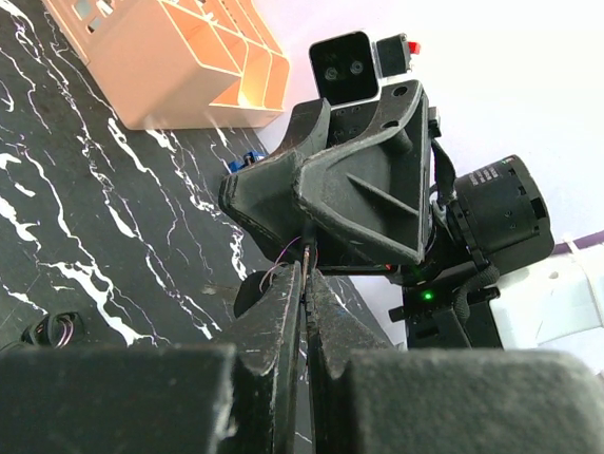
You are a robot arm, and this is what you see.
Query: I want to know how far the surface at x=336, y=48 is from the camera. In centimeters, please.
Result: Roughly 25.6 cm.
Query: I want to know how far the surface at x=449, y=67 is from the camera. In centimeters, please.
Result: Roughly 57.1 cm.
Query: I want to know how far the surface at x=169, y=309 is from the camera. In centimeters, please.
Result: Roughly 28.6 cm.
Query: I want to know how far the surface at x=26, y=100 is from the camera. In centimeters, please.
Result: Roughly 27.6 cm.
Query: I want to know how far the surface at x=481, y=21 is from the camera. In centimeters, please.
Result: Roughly 54.7 cm.
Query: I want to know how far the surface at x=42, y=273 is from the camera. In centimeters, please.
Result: Roughly 22.2 cm.
